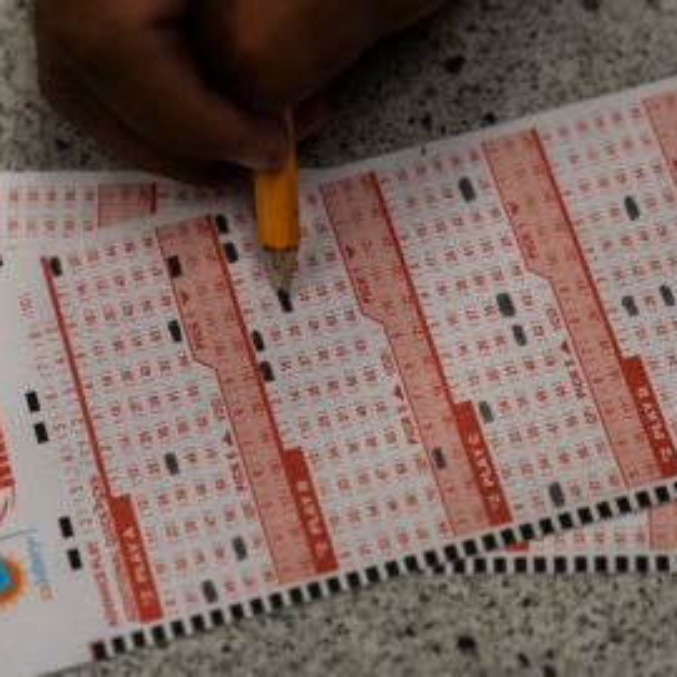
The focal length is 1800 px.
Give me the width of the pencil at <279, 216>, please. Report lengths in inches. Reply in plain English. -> Maybe 0.3 inches.
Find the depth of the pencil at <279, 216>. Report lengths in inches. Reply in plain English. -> 13.3 inches or so.
